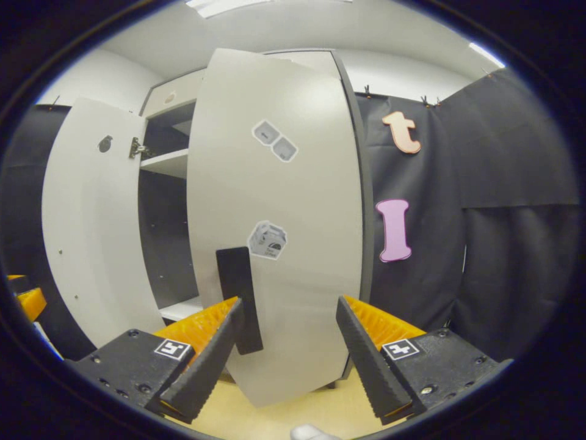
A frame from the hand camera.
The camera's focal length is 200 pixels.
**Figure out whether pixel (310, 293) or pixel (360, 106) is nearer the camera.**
pixel (310, 293)

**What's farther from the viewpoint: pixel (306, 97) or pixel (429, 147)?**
pixel (429, 147)

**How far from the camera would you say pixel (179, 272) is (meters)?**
0.53 m

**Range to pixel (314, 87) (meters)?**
0.28 m

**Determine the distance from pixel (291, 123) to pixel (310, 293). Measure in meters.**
0.31 m

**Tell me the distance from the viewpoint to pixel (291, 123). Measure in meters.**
0.28 m

